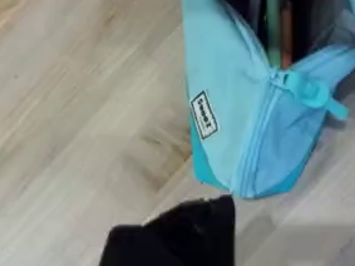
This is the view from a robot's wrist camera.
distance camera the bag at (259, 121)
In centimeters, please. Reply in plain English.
The distance from the camera to the bag at (259, 121) is 27.6cm.
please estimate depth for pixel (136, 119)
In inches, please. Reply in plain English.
The camera sees pixel (136, 119) at a depth of 15.8in.
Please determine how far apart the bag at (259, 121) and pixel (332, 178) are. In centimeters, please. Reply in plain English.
distance from the bag at (259, 121) to pixel (332, 178) is roughly 10.1cm
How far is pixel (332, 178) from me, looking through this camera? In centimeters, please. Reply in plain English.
Seen from the camera, pixel (332, 178) lies at a depth of 33.7cm.
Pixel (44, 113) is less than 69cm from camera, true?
yes
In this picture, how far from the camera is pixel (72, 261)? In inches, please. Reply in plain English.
Pixel (72, 261) appears at a camera distance of 15.1in.
